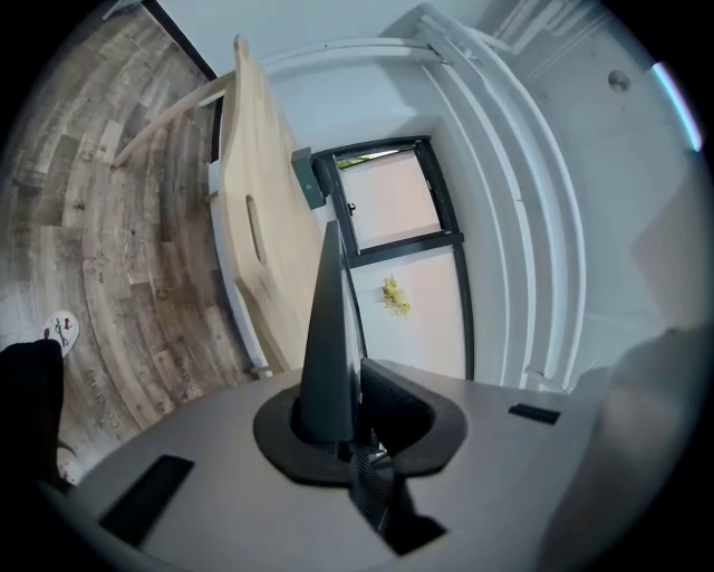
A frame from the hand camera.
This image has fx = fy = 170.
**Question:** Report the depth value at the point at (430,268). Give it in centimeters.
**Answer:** 132 cm

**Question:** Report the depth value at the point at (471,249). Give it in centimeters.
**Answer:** 118 cm

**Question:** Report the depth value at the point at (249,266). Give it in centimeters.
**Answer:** 21 cm

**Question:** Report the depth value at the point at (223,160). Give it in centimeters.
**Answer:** 18 cm

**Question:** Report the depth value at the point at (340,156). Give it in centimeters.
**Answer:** 118 cm

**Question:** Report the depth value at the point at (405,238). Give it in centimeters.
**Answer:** 127 cm

